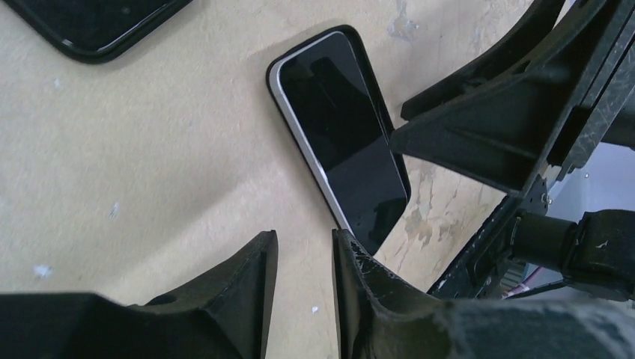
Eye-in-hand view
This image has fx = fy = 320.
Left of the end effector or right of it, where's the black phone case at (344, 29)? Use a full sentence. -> Horizontally, the black phone case at (344, 29) is offset from the gripper to the right.
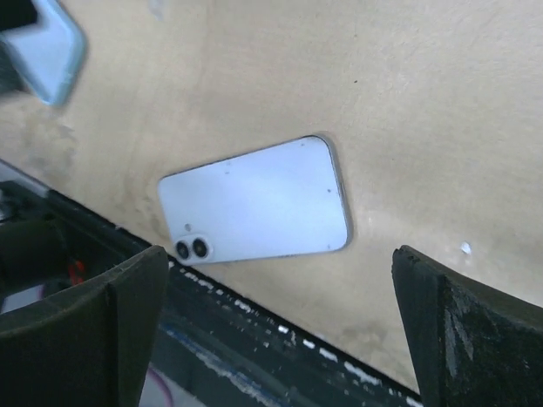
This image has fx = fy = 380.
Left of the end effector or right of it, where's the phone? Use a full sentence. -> Horizontally, the phone is offset from the gripper to the left.
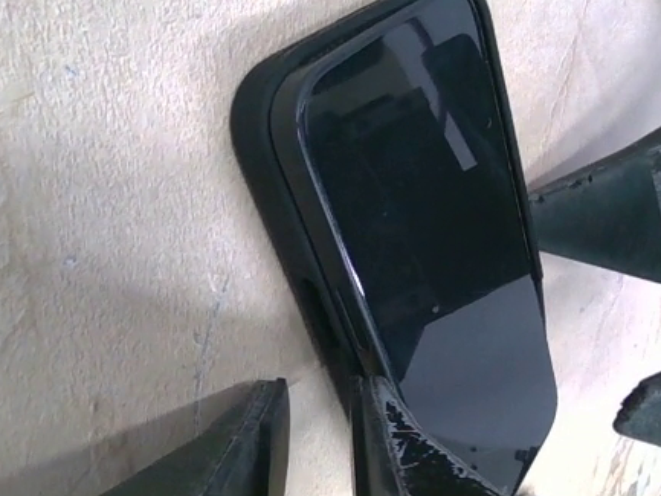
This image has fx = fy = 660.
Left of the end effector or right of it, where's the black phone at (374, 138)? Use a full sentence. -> Horizontally, the black phone at (374, 138) is offset from the gripper to the right.
